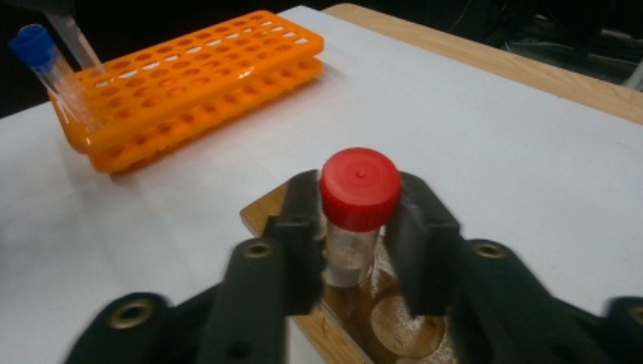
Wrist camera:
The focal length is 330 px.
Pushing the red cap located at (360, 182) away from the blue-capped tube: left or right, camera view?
right
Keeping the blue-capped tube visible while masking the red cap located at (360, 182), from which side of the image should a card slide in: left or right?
right
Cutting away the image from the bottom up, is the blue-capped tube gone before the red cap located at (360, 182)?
no
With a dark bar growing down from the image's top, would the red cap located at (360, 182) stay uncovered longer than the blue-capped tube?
yes
